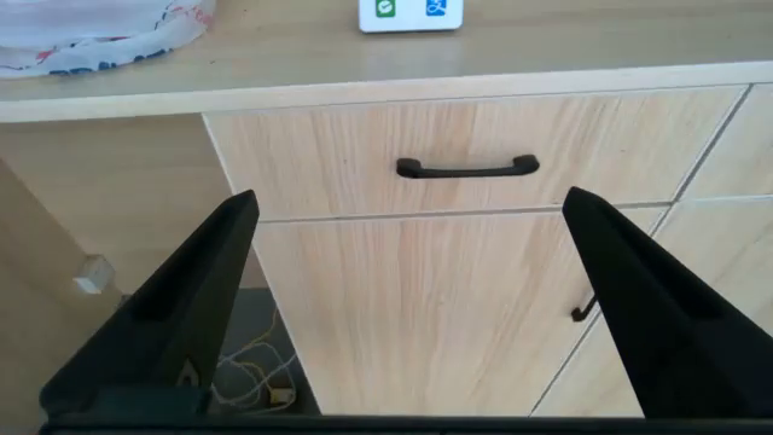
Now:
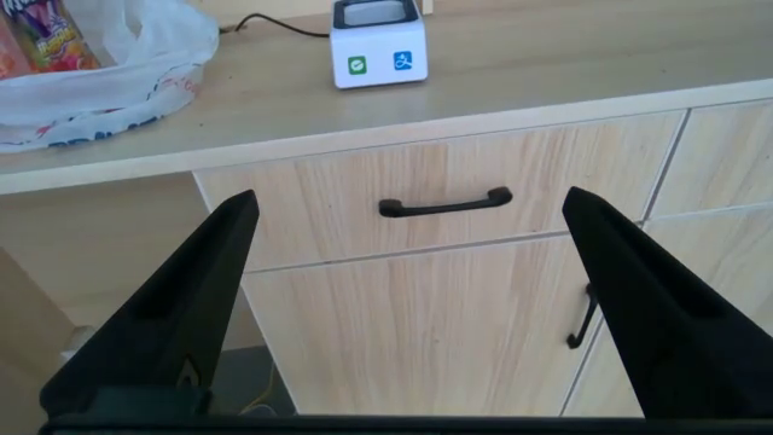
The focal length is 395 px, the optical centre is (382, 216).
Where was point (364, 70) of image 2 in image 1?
[392, 13]
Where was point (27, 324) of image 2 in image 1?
[42, 249]
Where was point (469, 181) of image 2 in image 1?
[494, 146]
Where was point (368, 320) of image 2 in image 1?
[375, 278]
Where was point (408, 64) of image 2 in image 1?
[442, 10]
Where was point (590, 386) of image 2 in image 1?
[588, 358]
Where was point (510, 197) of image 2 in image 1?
[536, 166]
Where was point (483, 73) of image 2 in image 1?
[523, 25]
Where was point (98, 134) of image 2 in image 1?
[102, 64]
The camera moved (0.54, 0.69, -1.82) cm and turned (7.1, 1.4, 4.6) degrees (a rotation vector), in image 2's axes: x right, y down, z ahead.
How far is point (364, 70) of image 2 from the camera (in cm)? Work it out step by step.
Same point in image 1: (392, 13)
Lens distortion: small
Corrected for the turn = (392, 13) rotated by (-7.1, -1.4, -4.6) degrees = (369, 72)
Parallax in x = 369 - 364 = 5 px, too small to triangulate
Estimated depth ≈ 38.5 cm
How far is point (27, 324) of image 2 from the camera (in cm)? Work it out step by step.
Same point in image 1: (42, 249)
Lens distortion: small
Corrected for the turn = (42, 249) rotated by (-7.1, -1.4, -4.6) degrees = (23, 329)
Parallax in y = 329 - 324 = 5 px, too small to triangulate
Estimated depth ≈ 97.1 cm
